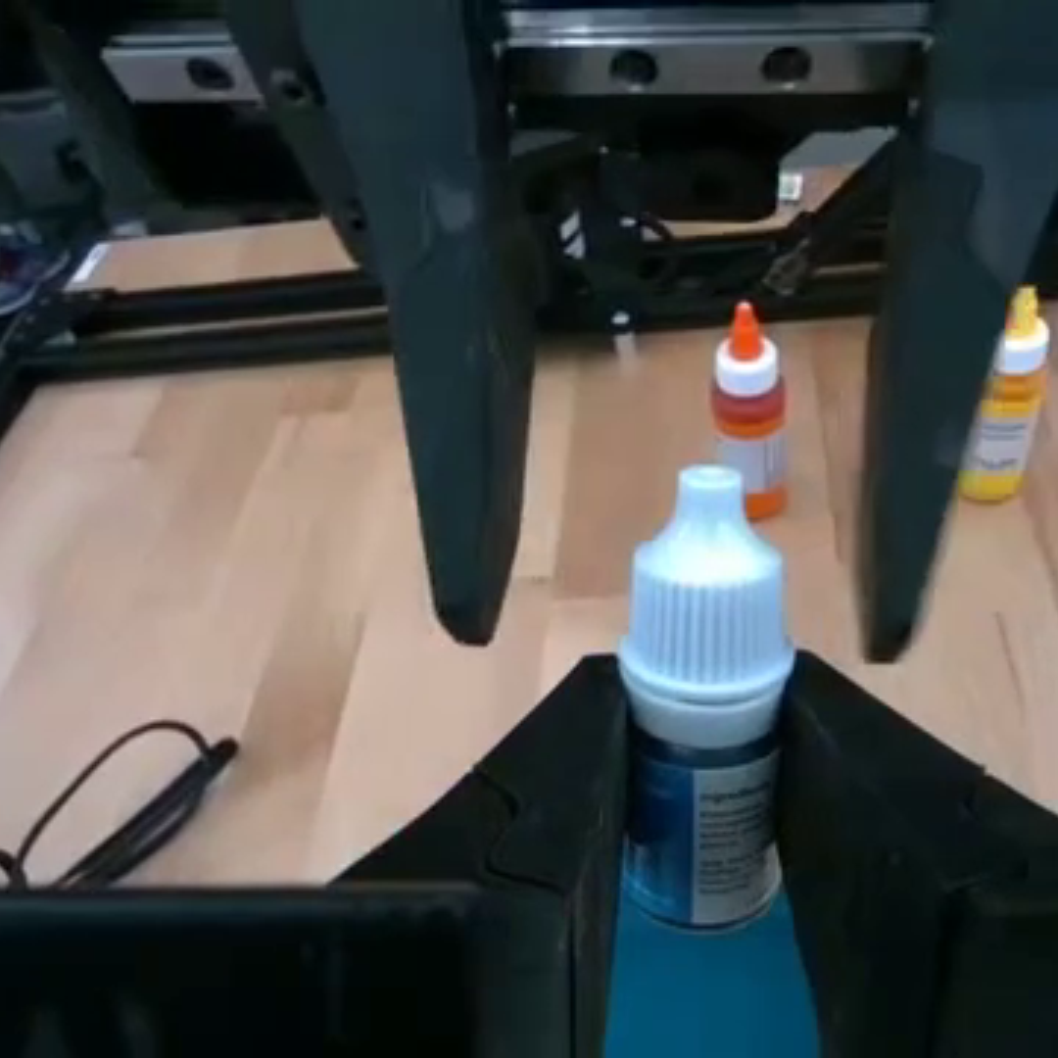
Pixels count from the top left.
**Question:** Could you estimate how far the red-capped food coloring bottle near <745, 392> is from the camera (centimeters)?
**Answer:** roughly 42.9 centimeters

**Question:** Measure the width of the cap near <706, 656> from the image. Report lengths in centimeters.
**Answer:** roughly 1.5 centimeters

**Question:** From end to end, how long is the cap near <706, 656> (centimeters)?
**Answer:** roughly 2.3 centimeters

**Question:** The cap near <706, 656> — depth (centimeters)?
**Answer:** roughly 9.2 centimeters

